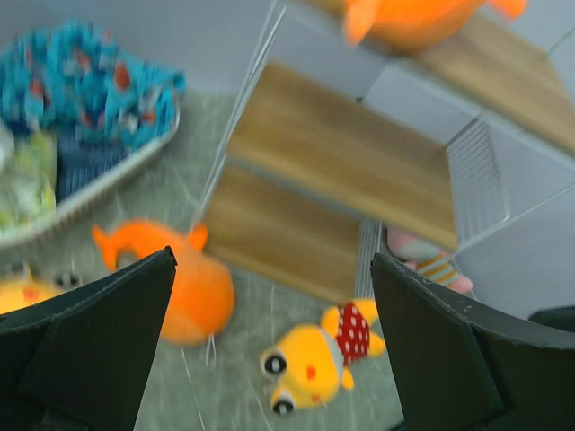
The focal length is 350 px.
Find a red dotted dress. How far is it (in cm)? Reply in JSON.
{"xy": [352, 337], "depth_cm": 51.9}
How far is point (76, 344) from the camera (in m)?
0.081
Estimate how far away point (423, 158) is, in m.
0.485
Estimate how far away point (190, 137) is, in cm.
66.9
